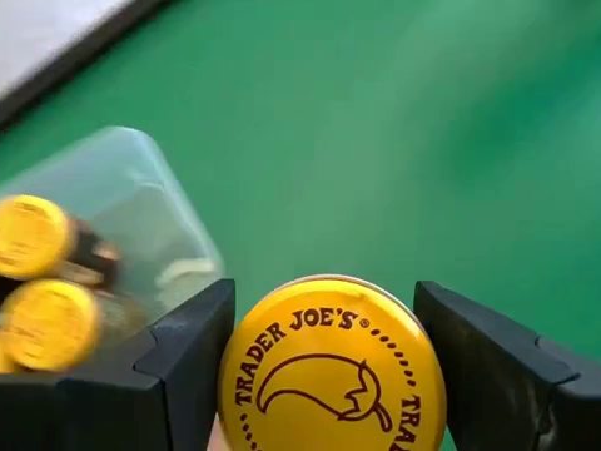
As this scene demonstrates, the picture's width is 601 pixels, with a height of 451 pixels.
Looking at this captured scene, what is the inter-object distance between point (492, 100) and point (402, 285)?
0.205m

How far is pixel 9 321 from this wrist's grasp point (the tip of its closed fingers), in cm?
19.6

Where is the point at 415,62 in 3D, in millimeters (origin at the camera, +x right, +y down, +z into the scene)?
(112, -161, 407)

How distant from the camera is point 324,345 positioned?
0.266ft

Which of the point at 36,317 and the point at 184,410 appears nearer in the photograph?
the point at 184,410

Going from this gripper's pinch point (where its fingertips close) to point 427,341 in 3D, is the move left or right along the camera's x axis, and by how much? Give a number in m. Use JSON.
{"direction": "right", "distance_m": 0.023}

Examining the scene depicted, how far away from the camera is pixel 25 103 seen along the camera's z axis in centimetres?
35.6

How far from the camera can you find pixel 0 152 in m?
0.348

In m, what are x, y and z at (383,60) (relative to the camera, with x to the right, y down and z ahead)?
(0.081, -0.162, 0.404)

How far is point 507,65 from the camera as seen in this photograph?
41.5cm

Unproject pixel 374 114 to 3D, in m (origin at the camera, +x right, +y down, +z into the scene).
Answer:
(0.070, -0.105, 0.389)

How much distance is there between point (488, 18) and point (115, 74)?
1.244ft

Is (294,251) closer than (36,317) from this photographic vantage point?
No

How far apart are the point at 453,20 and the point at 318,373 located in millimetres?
444

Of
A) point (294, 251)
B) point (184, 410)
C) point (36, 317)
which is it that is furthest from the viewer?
point (294, 251)

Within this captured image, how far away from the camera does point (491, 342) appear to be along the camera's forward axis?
7.3cm

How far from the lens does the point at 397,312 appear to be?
0.082m

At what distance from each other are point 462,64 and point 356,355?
0.408 m

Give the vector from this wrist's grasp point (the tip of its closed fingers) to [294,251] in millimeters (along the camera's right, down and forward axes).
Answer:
(-9, 2, 241)

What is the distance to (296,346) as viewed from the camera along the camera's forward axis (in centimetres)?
8.2

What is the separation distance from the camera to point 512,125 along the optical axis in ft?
1.309

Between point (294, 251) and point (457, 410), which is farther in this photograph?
point (294, 251)

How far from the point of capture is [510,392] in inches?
2.56

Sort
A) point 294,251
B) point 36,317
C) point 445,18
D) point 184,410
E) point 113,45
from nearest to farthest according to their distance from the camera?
point 184,410 < point 36,317 < point 294,251 < point 113,45 < point 445,18

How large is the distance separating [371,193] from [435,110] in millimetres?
107

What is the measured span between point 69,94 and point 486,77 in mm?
402

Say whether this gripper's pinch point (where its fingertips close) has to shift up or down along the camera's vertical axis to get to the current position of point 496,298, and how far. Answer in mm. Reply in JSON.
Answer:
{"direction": "down", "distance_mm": 43}
